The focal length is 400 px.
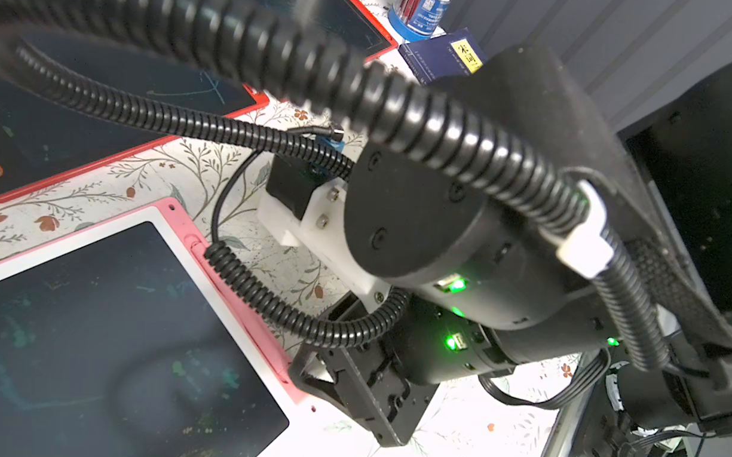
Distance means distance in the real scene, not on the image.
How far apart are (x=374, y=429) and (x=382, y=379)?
0.078 ft

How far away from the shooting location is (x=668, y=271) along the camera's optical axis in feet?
0.317

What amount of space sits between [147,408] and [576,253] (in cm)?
24.4

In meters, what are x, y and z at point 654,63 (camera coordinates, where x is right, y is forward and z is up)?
(0.378, 0.532, 0.200)

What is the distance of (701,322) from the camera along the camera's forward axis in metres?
0.103

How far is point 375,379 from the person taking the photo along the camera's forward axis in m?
0.182

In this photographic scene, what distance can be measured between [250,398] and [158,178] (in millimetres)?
167

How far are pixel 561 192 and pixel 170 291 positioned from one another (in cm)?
26.2

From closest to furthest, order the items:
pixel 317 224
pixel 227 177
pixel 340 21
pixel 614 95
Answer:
pixel 317 224, pixel 227 177, pixel 340 21, pixel 614 95

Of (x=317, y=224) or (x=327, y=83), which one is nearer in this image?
(x=327, y=83)

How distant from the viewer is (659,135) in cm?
13.7

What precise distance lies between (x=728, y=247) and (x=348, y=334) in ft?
0.410

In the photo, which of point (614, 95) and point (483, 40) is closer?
point (614, 95)

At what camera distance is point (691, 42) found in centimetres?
50.0

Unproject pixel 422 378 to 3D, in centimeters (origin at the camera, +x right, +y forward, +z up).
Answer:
(2.8, 19.2, -6.9)

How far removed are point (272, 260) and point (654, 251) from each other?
0.263 metres

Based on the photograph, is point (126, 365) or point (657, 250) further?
point (126, 365)

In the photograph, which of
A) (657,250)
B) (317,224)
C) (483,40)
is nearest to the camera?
(657,250)

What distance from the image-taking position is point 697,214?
0.120m

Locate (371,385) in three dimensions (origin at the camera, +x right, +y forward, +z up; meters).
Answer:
(0.003, 0.180, -0.068)

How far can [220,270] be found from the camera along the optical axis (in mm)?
157

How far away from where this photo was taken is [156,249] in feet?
0.916

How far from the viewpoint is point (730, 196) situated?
0.366 feet
